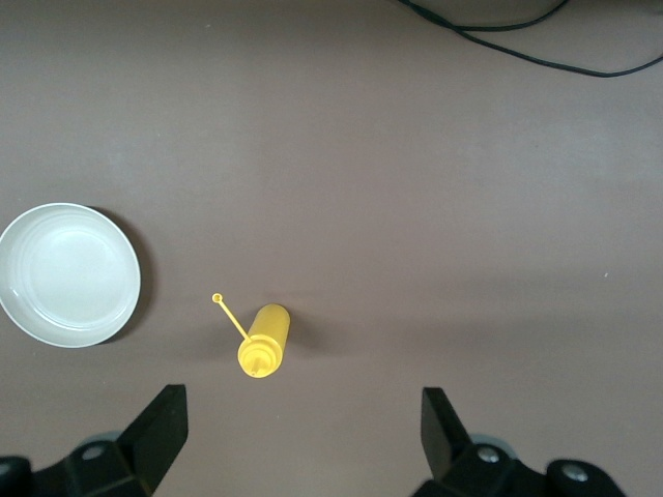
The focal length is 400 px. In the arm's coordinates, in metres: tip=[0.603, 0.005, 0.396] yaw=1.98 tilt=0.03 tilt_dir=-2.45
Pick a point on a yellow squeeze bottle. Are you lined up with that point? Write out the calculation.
Yellow squeeze bottle: pixel (263, 346)
Spot straight below the gripper: (326, 269)
Error right in the picture ≈ -0.065 m
Error up in the picture ≈ -0.062 m
Picture right, in the arm's axes = (cos(yaw), sin(yaw)) = (cos(1.98), sin(1.98)) = (-0.398, 0.917)
Picture up, in the arm's axes = (-sin(yaw), cos(yaw)) = (-0.917, -0.398)
Move = error right × picture right + error up × picture up = -0.065 × (-0.398, 0.917) + (-0.062) × (-0.917, -0.398) = (0.083, -0.035) m
Target = tip + move = (0.603, 0.005) + (0.083, -0.035) = (0.686, -0.030) m
Distance to move = √(0.083² + (-0.035)²) = 0.090 m
Lined up (within 0.02 m)? 0.090 ≥ 0.02, so no
